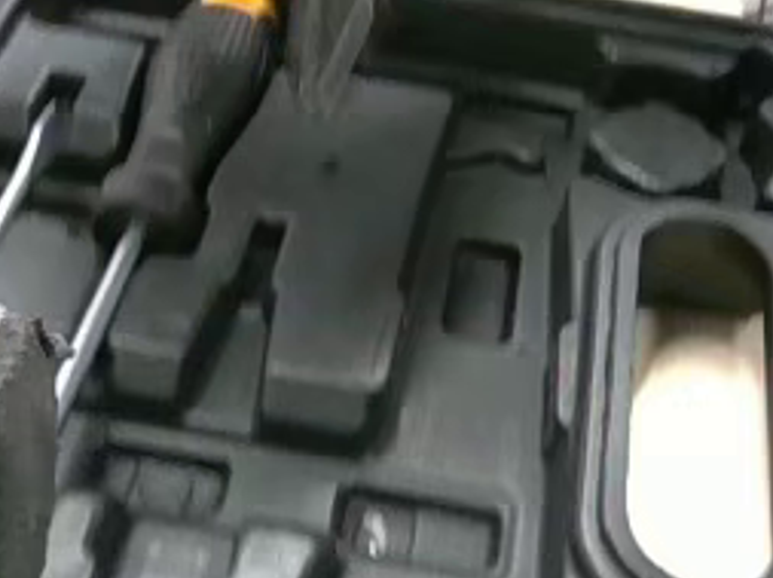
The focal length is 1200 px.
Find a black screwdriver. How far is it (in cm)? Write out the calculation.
Location: (209, 71)
Edges: (110, 175), (202, 215)
Apparent span = sqrt((202 - 110)**2 + (215 - 175)**2) = 100 px
Physical span ~ 1.9 cm
Depth = focal length * physical span / apparent span = 1200 * 1.9 / 100 = 22.8 cm
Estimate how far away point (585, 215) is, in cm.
24.1
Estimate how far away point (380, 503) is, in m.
0.21
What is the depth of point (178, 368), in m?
0.21
